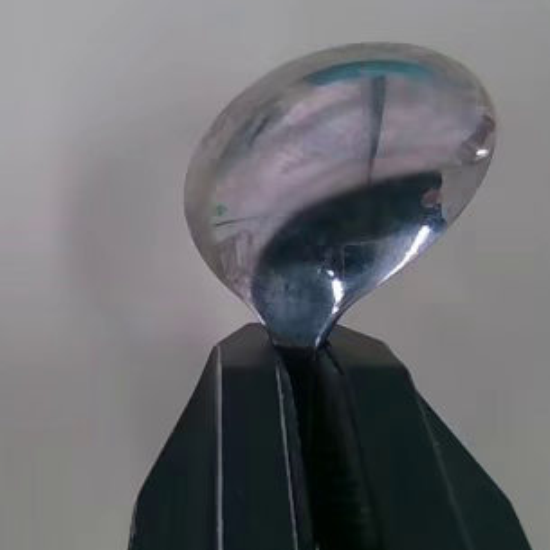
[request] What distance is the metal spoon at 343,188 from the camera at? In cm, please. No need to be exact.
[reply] 9 centimetres
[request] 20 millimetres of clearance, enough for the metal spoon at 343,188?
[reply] no
